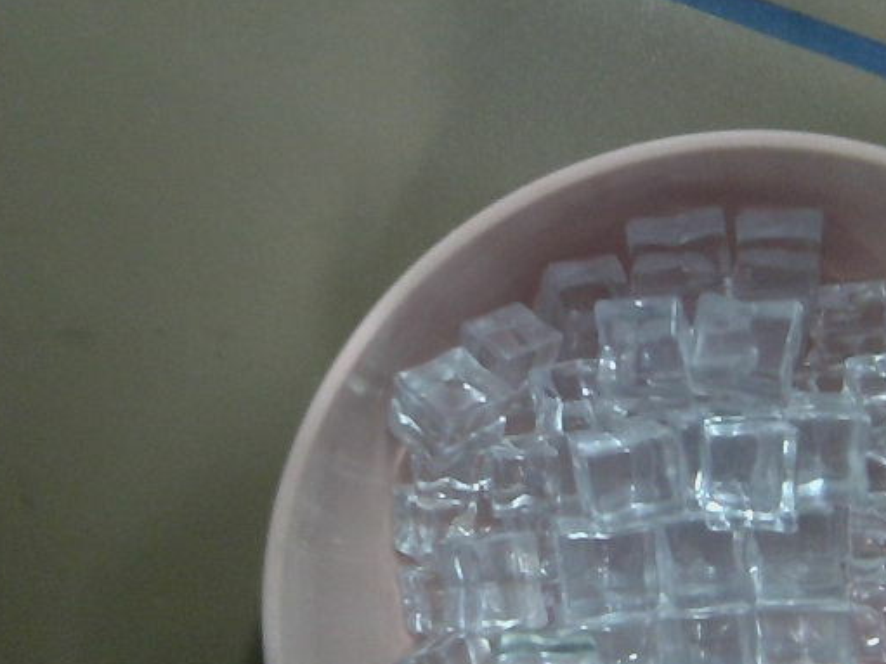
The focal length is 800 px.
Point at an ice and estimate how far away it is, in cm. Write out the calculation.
Position in the image: (748, 458)
Endpoints: (745, 418), (745, 524)
Size in pixels = 524 - 418 = 106 px
True size ≈ 2.8 cm
Distance from the camera = focal length · true size / size in pixels = 800 · 2.8 / 106 = 21.1 cm
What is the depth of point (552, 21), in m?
0.259
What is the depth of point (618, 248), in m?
0.207
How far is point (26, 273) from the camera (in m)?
0.262
